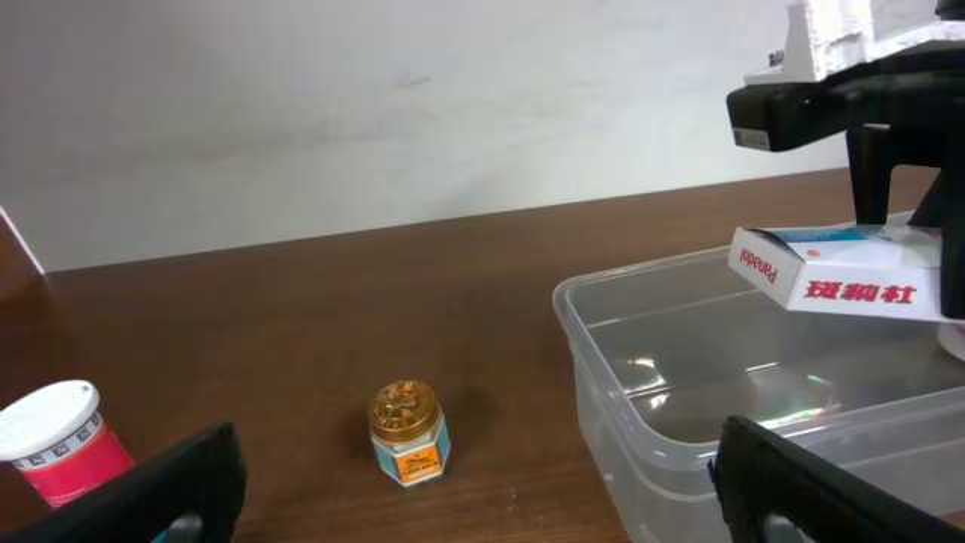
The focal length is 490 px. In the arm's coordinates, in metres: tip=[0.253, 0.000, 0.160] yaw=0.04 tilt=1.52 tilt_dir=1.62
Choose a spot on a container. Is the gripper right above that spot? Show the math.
Container: at (695, 353)
Going straight down, the gripper lands: below the picture
Error right in the picture ≈ 0.127 m
Error up in the picture ≈ 0.188 m
Picture right, in the arm's axes = (cos(yaw), sin(yaw)) = (cos(0.04), sin(0.04)) = (0.999, 0.040)
Picture up, in the arm's axes = (-sin(yaw), cos(yaw)) = (-0.040, 0.999)
Move = error right * picture right + error up * picture up = 0.127 * (0.999, 0.040) + 0.188 * (-0.040, 0.999) = (0.119, 0.193) m
New position = tip + move = (0.253, 0.000) + (0.119, 0.193) = (0.372, 0.193) m
Length of the move = sqrt(0.119^2 + 0.193^2) = 0.227 m
Lined up (within 0.02 m)? 0.227 >= 0.02, so no
